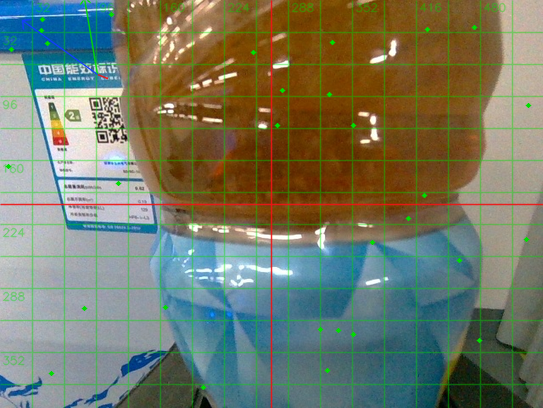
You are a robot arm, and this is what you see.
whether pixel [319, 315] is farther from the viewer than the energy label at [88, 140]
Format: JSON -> {"answer": false}
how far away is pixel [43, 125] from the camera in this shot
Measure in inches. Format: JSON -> {"answer_in": 8.0}
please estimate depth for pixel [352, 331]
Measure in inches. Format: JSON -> {"answer_in": 2.5}
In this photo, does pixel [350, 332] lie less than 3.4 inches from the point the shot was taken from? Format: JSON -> {"answer": true}
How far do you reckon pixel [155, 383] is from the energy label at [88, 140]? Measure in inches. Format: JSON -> {"answer_in": 7.2}
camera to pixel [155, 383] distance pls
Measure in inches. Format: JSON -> {"answer_in": 2.5}
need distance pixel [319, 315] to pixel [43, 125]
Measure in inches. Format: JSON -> {"answer_in": 8.3}
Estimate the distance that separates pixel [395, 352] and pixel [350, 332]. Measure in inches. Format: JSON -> {"answer_in": 0.4}
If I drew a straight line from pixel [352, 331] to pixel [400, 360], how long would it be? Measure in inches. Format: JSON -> {"answer_in": 0.4}
